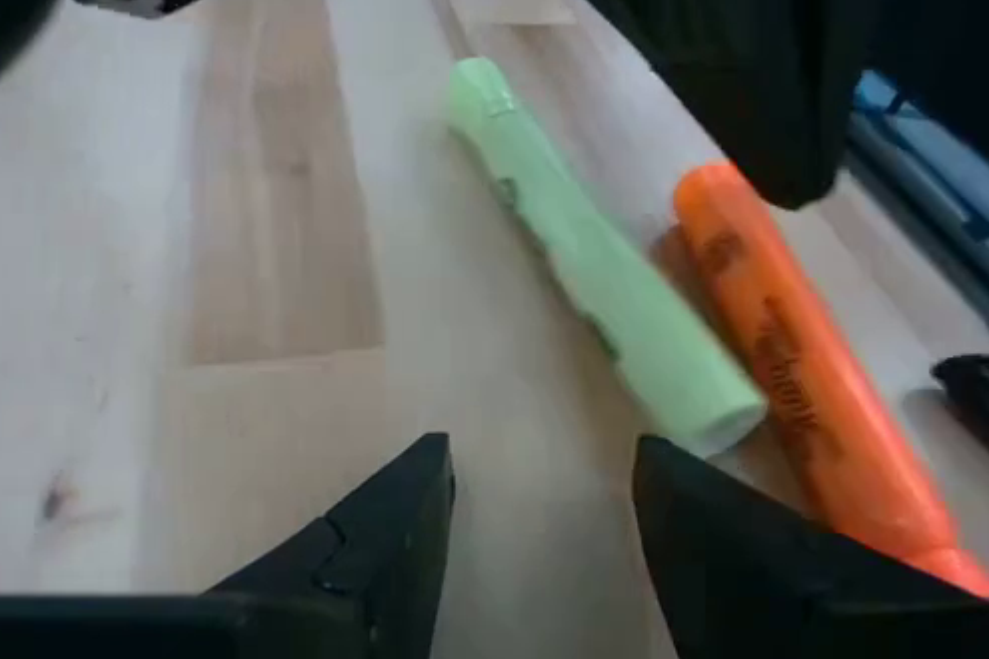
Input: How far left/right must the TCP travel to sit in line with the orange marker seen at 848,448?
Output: 5.2 centimeters right
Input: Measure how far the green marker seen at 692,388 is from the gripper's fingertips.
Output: About 2.9 centimeters
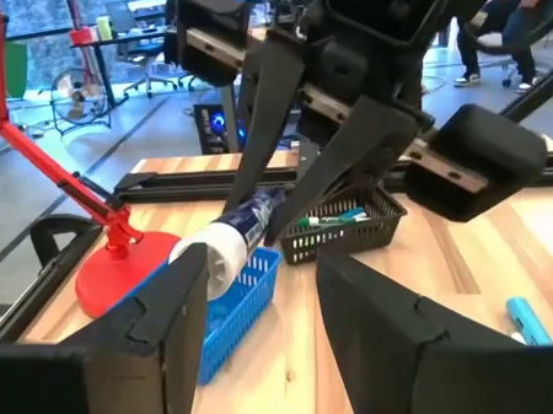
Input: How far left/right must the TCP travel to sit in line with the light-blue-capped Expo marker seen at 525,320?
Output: 24.7 centimeters right
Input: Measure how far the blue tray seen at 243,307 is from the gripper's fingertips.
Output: About 27.5 centimeters
